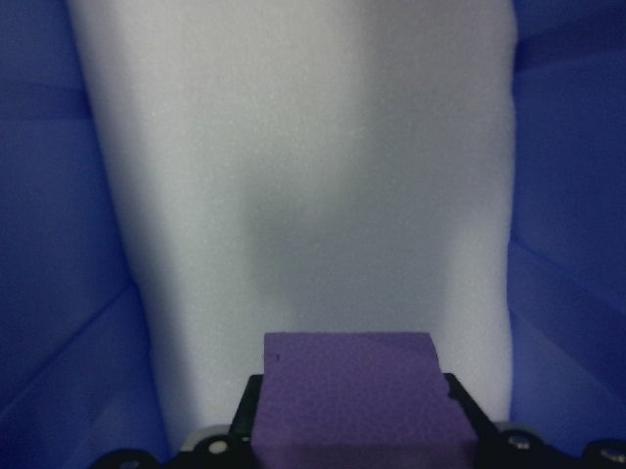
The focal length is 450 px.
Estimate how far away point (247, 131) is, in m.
0.187
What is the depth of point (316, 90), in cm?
18.3
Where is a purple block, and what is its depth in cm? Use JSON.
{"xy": [359, 401], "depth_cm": 12.0}
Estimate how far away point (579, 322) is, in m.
0.157
